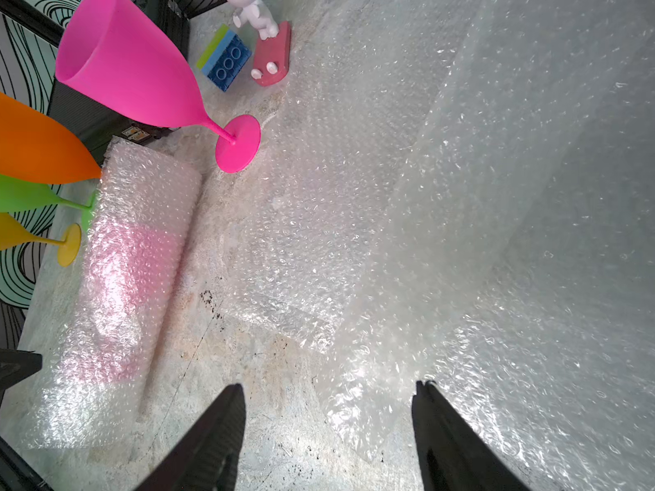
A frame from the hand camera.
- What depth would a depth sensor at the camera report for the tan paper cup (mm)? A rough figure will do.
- I can't find the tan paper cup in this picture.
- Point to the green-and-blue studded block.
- <225, 57>
